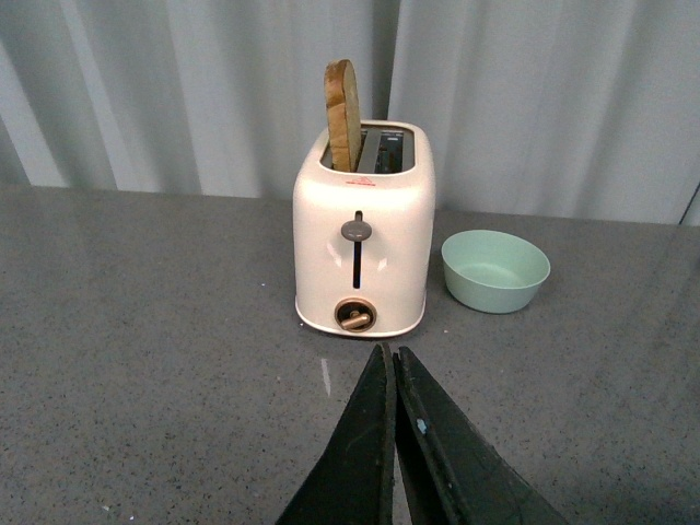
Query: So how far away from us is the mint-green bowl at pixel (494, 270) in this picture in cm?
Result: Roughly 54.4 centimeters.
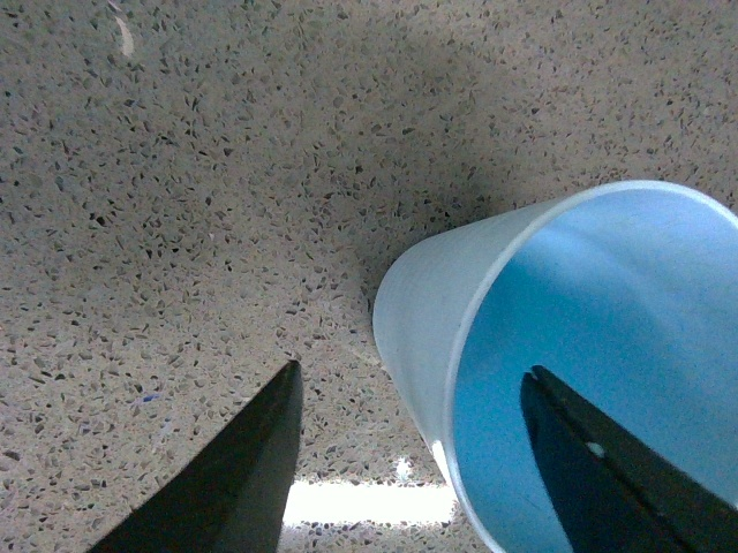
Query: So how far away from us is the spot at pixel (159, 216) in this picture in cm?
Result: Roughly 13.8 centimeters.
